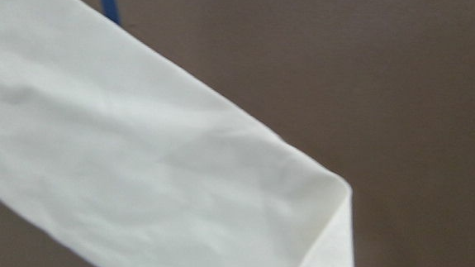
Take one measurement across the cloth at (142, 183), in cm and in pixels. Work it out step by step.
Real size ≈ 12.9 cm
Opposite edges: (89, 261), (208, 87)
Size in pixels = √((208 - 89)² + (261 - 87)²) = 211 px
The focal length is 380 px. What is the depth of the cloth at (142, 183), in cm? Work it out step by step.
Distance = focal length · real size / size in pixels = 380 · 12.9 / 211 = 23.2 cm
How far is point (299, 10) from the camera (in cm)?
20.1
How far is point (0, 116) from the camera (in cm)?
24.4
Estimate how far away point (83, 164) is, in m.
0.231
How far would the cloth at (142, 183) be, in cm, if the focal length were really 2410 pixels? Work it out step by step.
Distance = focal length · real size / size in pixels = 2410 · 12.9 / 211 = 147.3 cm
